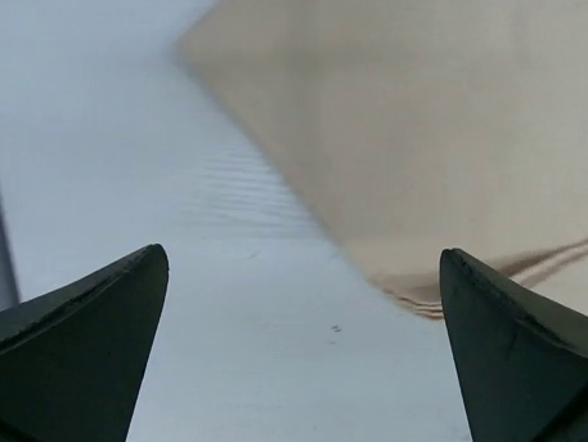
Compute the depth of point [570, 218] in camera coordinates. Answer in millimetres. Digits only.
285

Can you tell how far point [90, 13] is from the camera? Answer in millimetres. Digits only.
236

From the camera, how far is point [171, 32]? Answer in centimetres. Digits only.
24.0

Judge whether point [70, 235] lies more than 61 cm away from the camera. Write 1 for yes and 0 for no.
0

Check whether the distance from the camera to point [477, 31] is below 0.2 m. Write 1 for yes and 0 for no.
0

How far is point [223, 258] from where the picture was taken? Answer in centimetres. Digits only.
29.3

